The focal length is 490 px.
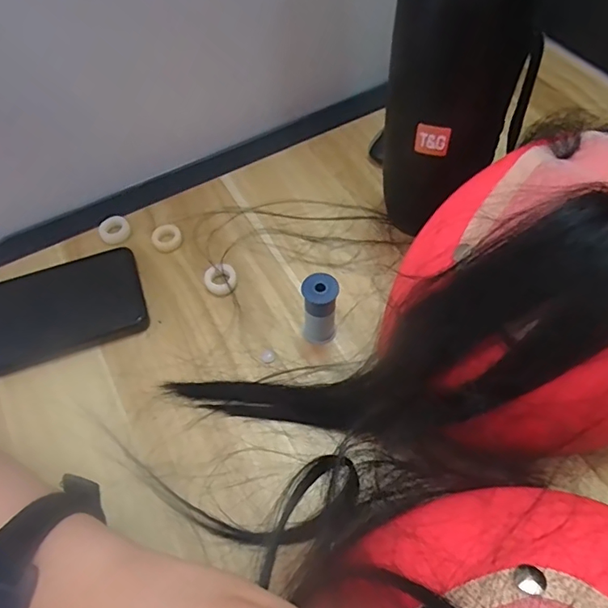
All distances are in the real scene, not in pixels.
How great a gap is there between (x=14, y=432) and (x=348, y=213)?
0.919ft

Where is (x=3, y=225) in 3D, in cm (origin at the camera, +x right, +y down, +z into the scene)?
(-23.4, -6.1, 37.5)

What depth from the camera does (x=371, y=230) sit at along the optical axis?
381 mm

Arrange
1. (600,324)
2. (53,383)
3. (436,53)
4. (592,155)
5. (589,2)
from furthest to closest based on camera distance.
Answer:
(589,2) → (53,383) → (436,53) → (592,155) → (600,324)

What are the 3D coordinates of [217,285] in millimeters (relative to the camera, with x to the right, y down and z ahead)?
(-63, -13, 352)

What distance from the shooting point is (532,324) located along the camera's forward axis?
21.7 cm

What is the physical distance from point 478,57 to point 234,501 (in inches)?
10.82

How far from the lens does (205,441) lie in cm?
29.0

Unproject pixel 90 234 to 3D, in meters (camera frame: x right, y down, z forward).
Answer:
(-0.171, -0.056, 0.388)

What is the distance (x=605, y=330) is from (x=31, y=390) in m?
0.321

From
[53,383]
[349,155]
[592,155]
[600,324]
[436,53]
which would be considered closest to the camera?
[600,324]

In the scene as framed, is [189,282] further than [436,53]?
Yes

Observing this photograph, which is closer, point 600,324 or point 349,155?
point 600,324

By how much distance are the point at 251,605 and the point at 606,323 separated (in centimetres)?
17.7

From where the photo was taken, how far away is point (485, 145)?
0.313 m

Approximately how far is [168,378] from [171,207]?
156 mm

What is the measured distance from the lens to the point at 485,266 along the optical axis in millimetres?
223

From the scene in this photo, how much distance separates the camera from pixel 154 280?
0.362 metres

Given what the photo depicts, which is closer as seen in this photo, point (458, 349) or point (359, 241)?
point (458, 349)

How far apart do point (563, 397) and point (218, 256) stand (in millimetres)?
242

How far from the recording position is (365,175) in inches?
16.09

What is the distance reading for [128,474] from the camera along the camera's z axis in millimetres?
281

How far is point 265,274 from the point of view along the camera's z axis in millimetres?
360
